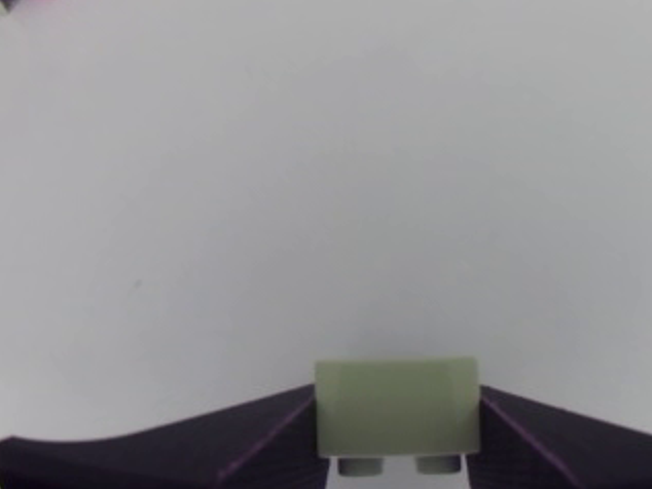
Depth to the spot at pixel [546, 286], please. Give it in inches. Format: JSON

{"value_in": 4.8}

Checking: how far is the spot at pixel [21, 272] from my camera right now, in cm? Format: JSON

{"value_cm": 14.6}

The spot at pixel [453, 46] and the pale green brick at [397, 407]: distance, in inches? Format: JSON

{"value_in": 5.1}

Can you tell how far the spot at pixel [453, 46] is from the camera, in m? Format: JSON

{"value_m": 0.154}

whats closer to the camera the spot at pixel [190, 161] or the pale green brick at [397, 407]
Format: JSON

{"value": "pale green brick at [397, 407]"}

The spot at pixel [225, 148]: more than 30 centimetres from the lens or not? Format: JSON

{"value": false}

